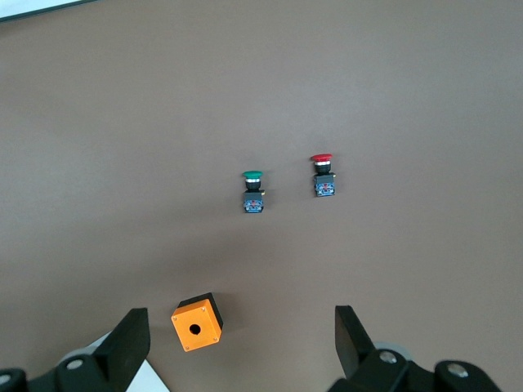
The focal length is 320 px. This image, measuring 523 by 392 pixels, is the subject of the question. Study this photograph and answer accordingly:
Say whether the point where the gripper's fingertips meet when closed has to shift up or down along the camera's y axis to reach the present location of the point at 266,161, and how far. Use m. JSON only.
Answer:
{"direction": "up", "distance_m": 0.130}

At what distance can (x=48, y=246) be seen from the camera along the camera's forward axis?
2.161 ft

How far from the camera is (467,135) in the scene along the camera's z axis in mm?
600

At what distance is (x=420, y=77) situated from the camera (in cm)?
58.7

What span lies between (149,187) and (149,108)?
6.04 inches

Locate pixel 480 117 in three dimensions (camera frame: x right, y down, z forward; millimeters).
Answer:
(411, -152, 594)

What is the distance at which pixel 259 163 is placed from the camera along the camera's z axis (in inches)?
24.45

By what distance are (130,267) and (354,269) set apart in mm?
464

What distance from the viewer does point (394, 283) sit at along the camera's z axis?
2.130ft

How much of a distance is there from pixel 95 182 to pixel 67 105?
0.158 m

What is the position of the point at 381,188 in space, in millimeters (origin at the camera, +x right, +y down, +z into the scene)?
(232, -18, 621)

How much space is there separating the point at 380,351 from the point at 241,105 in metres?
0.552

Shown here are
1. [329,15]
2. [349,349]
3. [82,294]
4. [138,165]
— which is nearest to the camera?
[349,349]

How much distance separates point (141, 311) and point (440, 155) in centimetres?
61.9

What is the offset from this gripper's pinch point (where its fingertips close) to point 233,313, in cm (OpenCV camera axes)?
(-5.3, 18.8, 50.5)

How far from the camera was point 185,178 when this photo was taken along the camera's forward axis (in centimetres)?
62.9

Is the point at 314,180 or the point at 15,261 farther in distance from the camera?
the point at 15,261

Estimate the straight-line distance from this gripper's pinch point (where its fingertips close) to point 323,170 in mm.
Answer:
466

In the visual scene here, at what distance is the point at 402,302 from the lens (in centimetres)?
65.4

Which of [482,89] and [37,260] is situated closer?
[482,89]

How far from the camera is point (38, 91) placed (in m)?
0.612

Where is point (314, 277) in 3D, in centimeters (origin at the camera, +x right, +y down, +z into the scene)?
(10.7, 16.7, 65.3)

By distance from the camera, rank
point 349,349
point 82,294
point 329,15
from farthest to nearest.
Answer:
point 82,294, point 329,15, point 349,349

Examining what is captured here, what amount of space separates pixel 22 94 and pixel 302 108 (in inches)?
21.57

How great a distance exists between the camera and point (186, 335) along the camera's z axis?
2.017 feet

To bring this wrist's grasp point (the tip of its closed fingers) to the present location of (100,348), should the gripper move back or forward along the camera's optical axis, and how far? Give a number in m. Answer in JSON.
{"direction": "back", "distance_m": 0.048}

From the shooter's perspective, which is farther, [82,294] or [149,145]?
[82,294]
